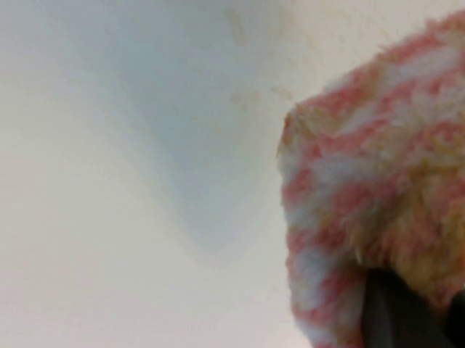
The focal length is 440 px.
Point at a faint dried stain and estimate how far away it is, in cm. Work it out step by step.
Position in the image: (245, 101)
Opposite edges: (233, 102), (259, 100)
Span in pixels = √((259 - 233)² + (102 - 100)²) = 26 px
Physical span ≈ 1.2 cm
Depth = focal length · physical span / span in pixels = 440 · 1.2 / 26 = 20.3 cm
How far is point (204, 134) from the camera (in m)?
0.193
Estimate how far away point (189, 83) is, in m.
0.189
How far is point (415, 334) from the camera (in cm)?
8.2
